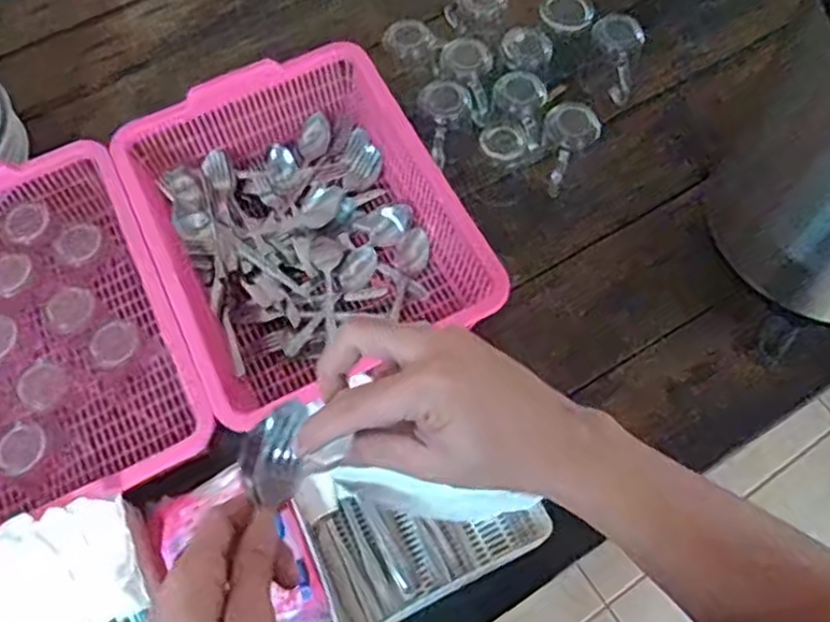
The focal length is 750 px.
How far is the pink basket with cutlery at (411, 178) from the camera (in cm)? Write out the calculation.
Opposite edges: (180, 101), (315, 397)
Physical size ≈ 36.4 cm
Size in the image = sqrt((315 - 180)^2 + (397 - 101)^2) = 325 px
Depth = focal length * physical size / size in the image = 750 * 36.4 / 325 = 84.0 cm
